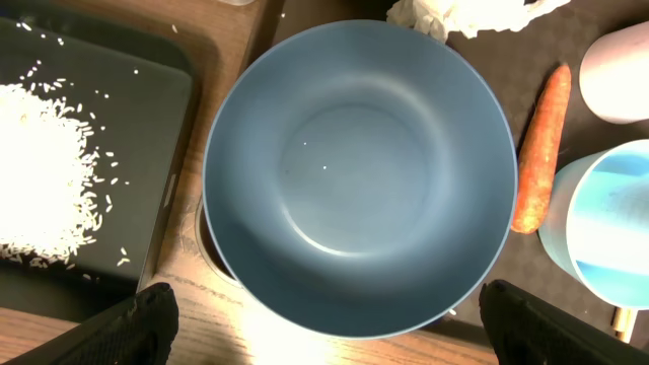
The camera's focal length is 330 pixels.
the small orange carrot long side (centimeters): 12.9
the white tissue depth estimate (centimeters): 23.6
